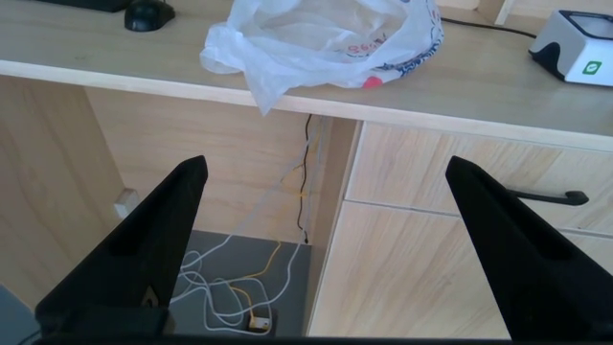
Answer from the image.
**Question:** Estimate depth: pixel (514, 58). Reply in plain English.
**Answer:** 50.4 cm.

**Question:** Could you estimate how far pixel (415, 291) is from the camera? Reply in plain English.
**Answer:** Somewhere near 60.0 cm.

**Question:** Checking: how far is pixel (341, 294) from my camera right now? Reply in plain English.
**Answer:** Somewhere near 63.4 cm.

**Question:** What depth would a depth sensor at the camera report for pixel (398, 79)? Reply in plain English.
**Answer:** I'd say 40.8 cm.

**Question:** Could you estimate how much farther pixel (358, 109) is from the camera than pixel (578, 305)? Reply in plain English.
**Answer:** Roughly 28.4 cm farther from the camera.

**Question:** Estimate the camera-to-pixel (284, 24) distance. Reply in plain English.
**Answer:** Close to 46.3 cm.

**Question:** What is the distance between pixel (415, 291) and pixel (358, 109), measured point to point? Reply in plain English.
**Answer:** About 41.1 cm, straight-line.

